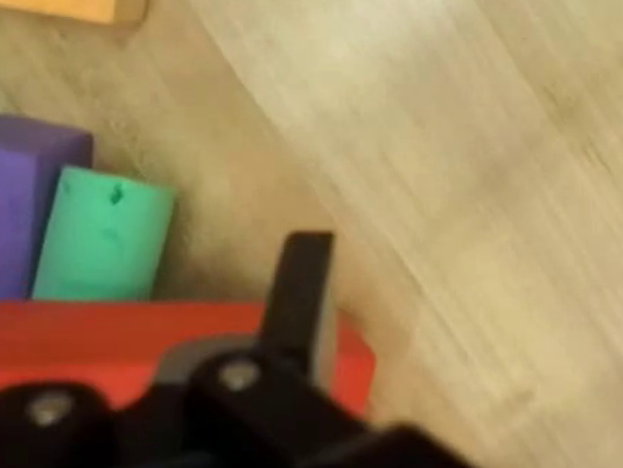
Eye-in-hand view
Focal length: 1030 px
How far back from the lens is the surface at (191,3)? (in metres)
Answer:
The surface at (191,3) sits about 0.349 m away.
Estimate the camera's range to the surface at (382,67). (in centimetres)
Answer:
33.5 cm, roughly.
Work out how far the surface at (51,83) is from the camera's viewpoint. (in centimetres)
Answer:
The camera is 37.2 cm from the surface at (51,83).
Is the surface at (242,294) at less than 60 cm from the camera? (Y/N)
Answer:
Y
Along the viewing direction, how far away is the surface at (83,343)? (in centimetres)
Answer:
Depth: 30.3 cm.
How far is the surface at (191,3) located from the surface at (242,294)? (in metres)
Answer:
My estimate is 0.103 m.
